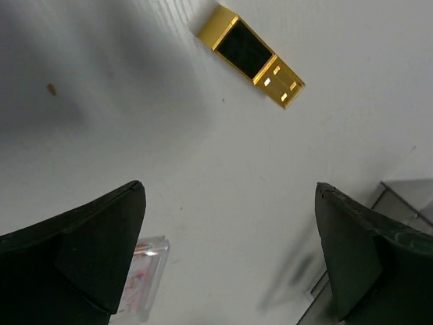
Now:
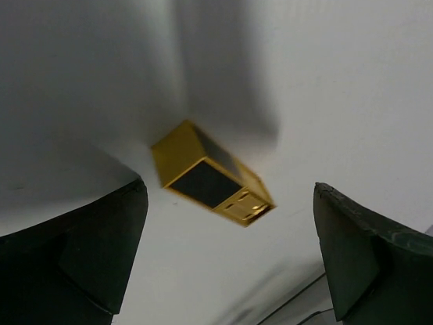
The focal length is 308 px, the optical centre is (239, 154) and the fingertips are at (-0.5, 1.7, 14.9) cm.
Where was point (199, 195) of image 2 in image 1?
[239, 62]
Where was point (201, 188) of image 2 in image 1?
[240, 53]
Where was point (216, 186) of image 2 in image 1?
[251, 53]
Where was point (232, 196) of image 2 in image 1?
[266, 66]
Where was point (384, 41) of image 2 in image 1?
out of view
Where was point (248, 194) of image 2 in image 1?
[280, 66]
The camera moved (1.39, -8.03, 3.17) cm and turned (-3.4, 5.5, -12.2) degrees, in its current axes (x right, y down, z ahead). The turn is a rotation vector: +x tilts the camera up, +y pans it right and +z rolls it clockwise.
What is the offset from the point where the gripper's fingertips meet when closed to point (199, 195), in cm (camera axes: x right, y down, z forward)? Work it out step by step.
Match in image 1: (239, 62)
Lens distortion: small
Corrected for the turn = (239, 62) rotated by (3.4, -5.5, 12.2) degrees = (231, 41)
Parallax in y = 41 - 195 = -154 px
Pixels from centre = 41 - 154 = -113 px
Depth = (focal length * move down - pixels from centre * move ahead) / parallax = (308 * (-8.03) - (-113) * 3.17) / (-154) = (-2473.24 - (-358.21)) / (-154) = -2115.03 / (-154) = 13.7 cm
Right of the camera = (x - centre x) * depth / focal length = (199 - 239) * 13.7 / 308 = -1.8 cm
Down from the camera = (y - centre y) * depth / focal length = (195 - 154) * 13.7 / 308 = 1.8 cm
Offset = (right, down, depth) - fingertips = (-1.8, 1.8, 13.7) - (-0.5, 1.7, 14.9) = (-1.3, 0.1, -1.2) cm
Is that point where the fingertips would close? yes
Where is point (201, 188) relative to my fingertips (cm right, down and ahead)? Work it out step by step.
Match in image 1: (240, 53)
Lens distortion: small
Corrected for the turn = (240, 53) rotated by (3.4, -5.5, 12.2) degrees = (234, 32)
Parallax in y = 32 - 188 = -156 px
Pixels from centre = 32 - 154 = -122 px
Depth = (focal length * move down - pixels from centre * move ahead) / parallax = (308 * (-8.03) - (-122) * 3.17) / (-156) = (-2473.24 - (-386.74)) / (-156) = -2086.5 / (-156) = 13.4 cm
Right of the camera = (x - centre x) * depth / focal length = (201 - 239) * 13.4 / 308 = -1.7 cm
Down from the camera = (y - centre y) * depth / focal length = (188 - 154) * 13.4 / 308 = 1.5 cm
Offset = (right, down, depth) - fingertips = (-1.7, 1.5, 13.4) - (-0.5, 1.7, 14.9) = (-1.2, -0.2, -1.5) cm
Is that point where the fingertips would close? maybe
